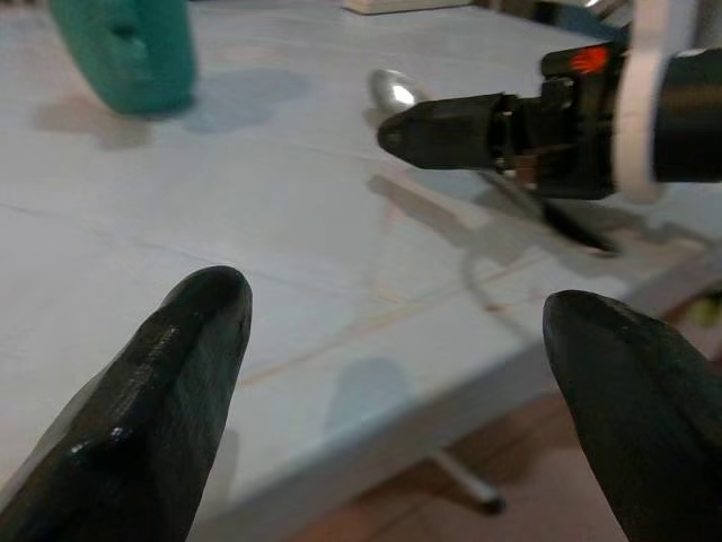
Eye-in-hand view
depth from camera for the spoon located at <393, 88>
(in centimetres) Roughly 28.3 centimetres.
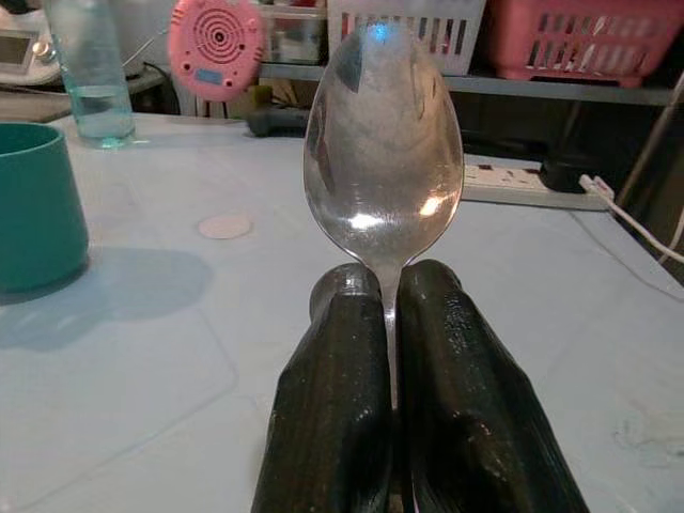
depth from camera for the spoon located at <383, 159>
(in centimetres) Roughly 11.3 centimetres.
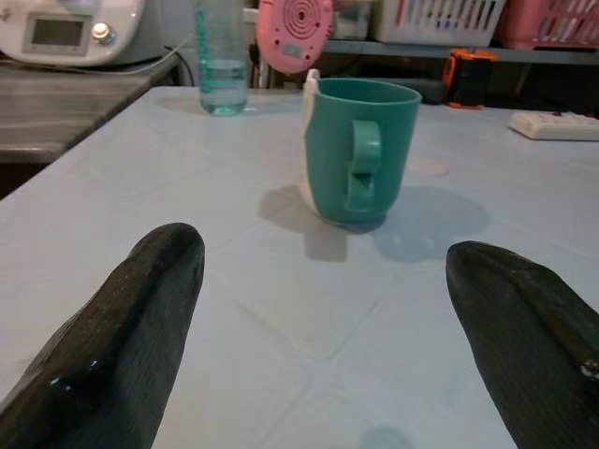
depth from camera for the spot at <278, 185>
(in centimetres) Roughly 34.2 centimetres.
